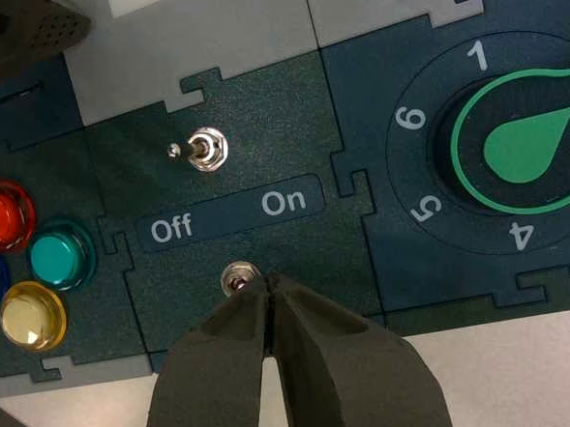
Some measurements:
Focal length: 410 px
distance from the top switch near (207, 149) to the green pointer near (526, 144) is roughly 10.4 cm
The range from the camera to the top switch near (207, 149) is 15.6 cm.
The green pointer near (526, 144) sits 12.6 cm from the camera.
